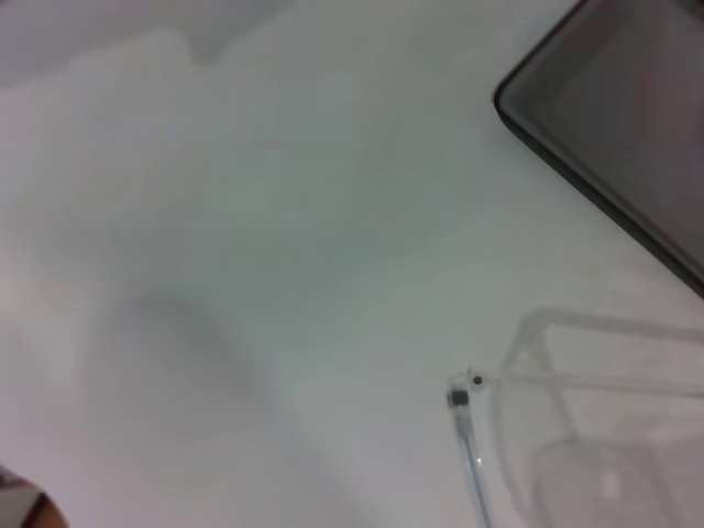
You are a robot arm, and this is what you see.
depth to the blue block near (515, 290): Blue block not visible.
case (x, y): (627, 144)
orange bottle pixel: Not in the image.
